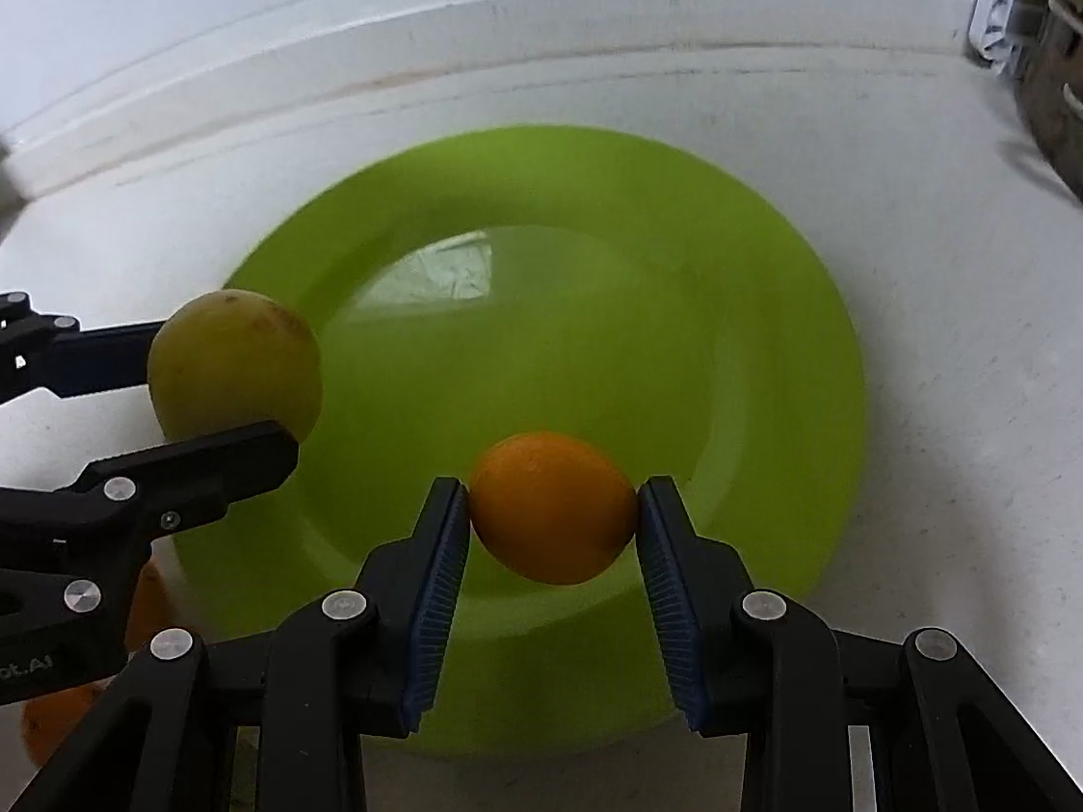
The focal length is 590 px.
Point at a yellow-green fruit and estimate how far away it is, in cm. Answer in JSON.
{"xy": [235, 359], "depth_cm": 12.7}
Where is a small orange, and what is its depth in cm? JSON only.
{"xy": [551, 507], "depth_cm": 10.8}
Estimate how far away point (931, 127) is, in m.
0.249
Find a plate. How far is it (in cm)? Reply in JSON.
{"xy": [487, 285], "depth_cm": 20.8}
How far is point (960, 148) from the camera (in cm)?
23.9
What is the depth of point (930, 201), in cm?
21.8
